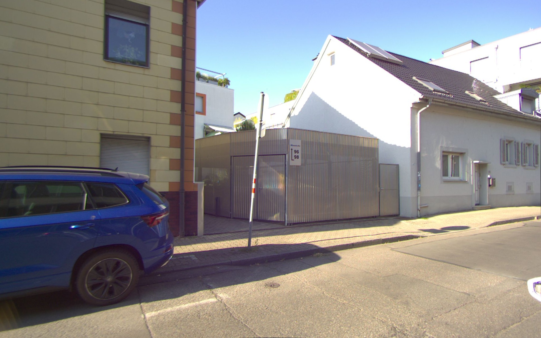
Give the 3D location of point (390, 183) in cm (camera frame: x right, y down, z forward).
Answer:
(493, 50, 1155)

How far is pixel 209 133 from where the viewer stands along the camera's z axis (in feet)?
91.5

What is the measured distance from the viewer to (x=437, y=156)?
476 inches

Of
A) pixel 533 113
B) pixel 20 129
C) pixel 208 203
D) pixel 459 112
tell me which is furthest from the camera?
pixel 533 113

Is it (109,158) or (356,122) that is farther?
(356,122)

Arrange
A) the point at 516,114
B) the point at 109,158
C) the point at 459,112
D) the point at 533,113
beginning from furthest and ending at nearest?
the point at 533,113
the point at 516,114
the point at 459,112
the point at 109,158

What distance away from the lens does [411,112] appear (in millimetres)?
11350

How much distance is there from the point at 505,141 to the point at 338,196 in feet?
39.5

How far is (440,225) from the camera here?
10.2 metres

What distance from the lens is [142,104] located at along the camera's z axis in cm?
649

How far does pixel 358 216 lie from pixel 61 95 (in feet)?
30.8

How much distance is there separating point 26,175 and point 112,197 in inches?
134

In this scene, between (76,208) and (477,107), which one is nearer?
(76,208)

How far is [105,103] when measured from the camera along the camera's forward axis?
6.14 metres

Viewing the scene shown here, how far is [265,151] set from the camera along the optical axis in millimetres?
9080

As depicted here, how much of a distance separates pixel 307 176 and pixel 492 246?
5071mm

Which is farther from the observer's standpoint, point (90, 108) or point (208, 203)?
point (208, 203)

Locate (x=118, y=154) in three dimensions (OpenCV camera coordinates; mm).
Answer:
(-3610, -370, 6514)

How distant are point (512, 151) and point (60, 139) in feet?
65.4

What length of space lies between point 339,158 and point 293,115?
806 centimetres

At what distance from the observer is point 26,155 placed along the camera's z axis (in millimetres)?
5476

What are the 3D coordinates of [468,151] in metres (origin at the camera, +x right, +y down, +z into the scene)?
(9.42, -0.91, 13.32)

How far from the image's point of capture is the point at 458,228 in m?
9.49
